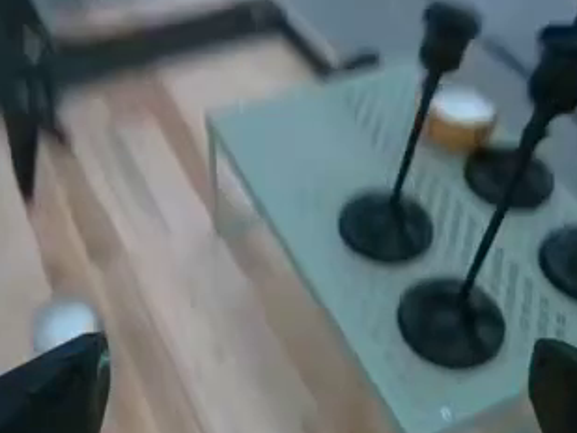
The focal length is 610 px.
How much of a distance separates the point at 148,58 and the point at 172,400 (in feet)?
1.594

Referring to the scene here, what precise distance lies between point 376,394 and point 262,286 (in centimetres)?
24.1

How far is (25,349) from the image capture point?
0.522 m

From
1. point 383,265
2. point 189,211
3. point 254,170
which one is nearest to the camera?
point 383,265

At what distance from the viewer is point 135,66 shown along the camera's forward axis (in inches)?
31.82

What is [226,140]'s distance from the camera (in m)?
0.497

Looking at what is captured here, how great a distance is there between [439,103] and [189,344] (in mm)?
295

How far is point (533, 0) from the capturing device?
277.0cm

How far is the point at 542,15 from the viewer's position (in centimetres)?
269.4

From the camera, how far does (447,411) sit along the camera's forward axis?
0.353m

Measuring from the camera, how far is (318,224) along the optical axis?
1.450ft

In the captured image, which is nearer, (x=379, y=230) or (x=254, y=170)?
(x=379, y=230)

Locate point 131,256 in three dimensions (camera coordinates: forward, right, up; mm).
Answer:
(599, -157, -40)

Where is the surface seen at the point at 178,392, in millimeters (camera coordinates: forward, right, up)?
(506, -94, -151)

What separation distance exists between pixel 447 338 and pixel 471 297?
32 mm

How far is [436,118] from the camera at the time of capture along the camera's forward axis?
48.2cm

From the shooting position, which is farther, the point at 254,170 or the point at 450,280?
the point at 254,170

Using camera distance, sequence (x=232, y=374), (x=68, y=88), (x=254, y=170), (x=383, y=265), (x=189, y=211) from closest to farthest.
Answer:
(x=383, y=265) < (x=254, y=170) < (x=232, y=374) < (x=189, y=211) < (x=68, y=88)

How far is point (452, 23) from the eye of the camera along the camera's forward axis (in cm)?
31.5

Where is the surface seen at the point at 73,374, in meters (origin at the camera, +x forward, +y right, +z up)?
(0.087, -0.032, -0.023)

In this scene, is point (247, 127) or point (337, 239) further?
point (247, 127)

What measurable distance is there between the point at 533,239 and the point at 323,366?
20.5 cm

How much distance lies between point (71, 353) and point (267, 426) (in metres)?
0.429
